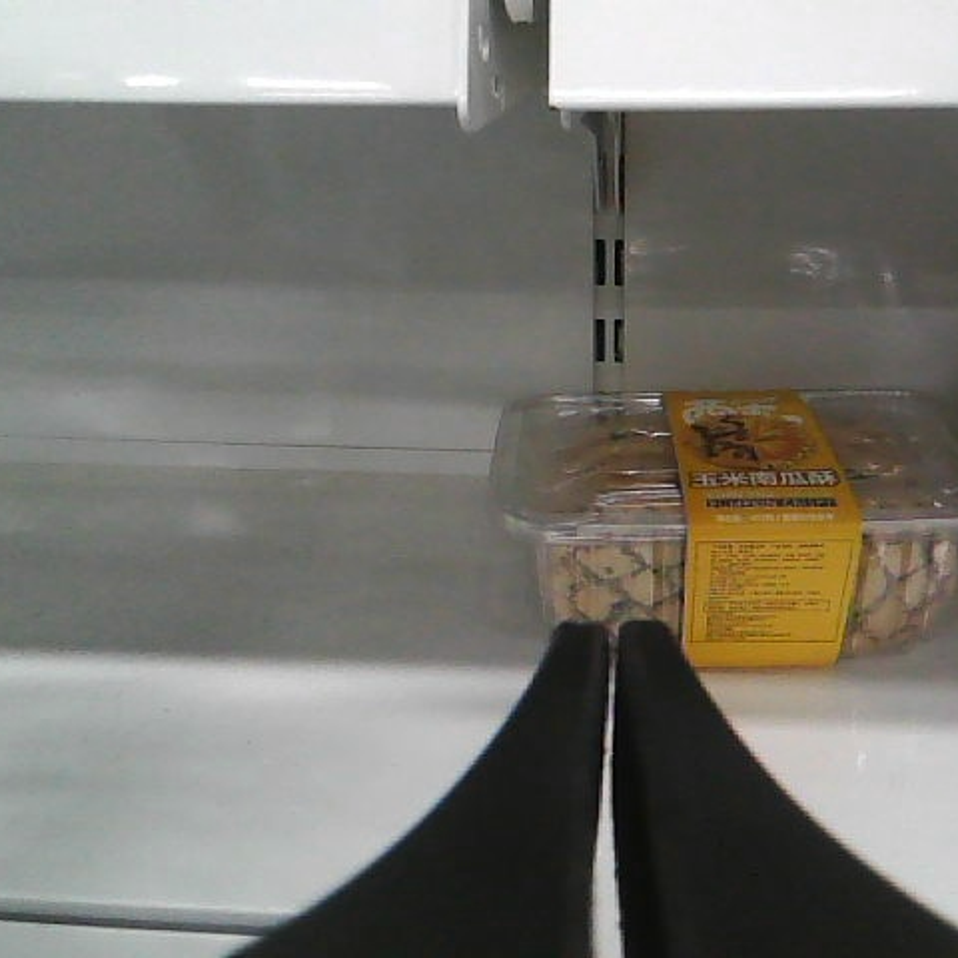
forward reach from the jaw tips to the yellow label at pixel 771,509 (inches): 11.2
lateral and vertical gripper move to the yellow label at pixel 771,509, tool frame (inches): right 2.7 / down 4.2
